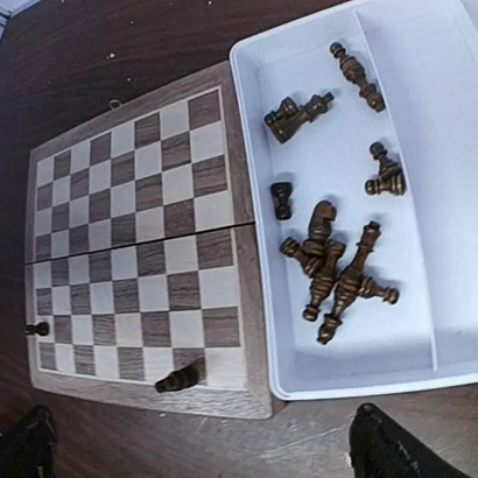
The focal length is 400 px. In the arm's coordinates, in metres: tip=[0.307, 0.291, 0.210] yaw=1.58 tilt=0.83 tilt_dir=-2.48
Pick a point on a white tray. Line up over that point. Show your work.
White tray: at (472, 212)
Spot straight below the gripper: (358, 346)
Error right in the picture ≈ 0.088 m
Error up in the picture ≈ 0.082 m
Picture right, in the arm's axes = (cos(yaw), sin(yaw)) = (cos(1.58), sin(1.58)) = (-0.009, 1.000)
Picture up, in the arm's axes = (-sin(yaw), cos(yaw)) = (-1.000, -0.009)
Move = error right * picture right + error up * picture up = 0.088 * (-0.009, 1.000) + 0.082 * (-1.000, -0.009) = (-0.083, 0.087) m
Goal = tip + move = (0.307, 0.291) + (-0.083, 0.087) = (0.224, 0.378) m
Distance to move = sqrt((-0.083)^2 + 0.087^2) = 0.120 m
Lined up to begin with (within 0.02 m)? 0.120 >= 0.02, so no
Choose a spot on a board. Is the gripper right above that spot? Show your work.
Board: at (135, 237)
Spot straight below the gripper: (358, 346)
Error right in the picture ≈ -0.178 m
Error up in the picture ≈ 0.093 m
Picture right, in the arm's axes = (cos(yaw), sin(yaw)) = (cos(1.58), sin(1.58)) = (-0.009, 1.000)
Picture up, in the arm's axes = (-sin(yaw), cos(yaw)) = (-1.000, -0.009)
Move = error right * picture right + error up * picture up = -0.178 * (-0.009, 1.000) + 0.093 * (-1.000, -0.009) = (-0.091, -0.179) m
Goal = tip + move = (0.307, 0.291) + (-0.091, -0.179) = (0.216, 0.112) m
Distance to move = sqrt((-0.091)^2 + (-0.179)^2) = 0.201 m
Lined up (within 0.02 m)? 0.201 >= 0.02, so no
